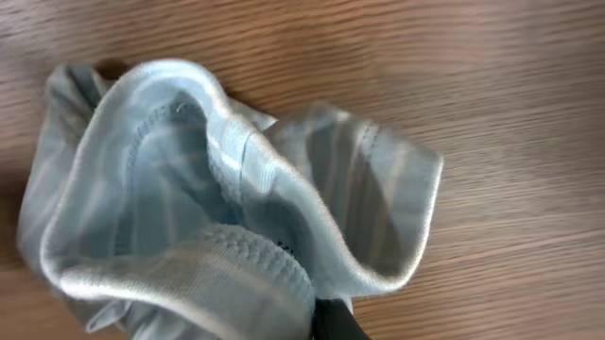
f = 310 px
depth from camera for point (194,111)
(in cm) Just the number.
12.6

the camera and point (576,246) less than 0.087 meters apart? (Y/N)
N

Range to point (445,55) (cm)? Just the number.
14.0

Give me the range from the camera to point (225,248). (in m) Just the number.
0.073

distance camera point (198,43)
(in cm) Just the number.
13.0

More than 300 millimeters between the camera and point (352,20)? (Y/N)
N

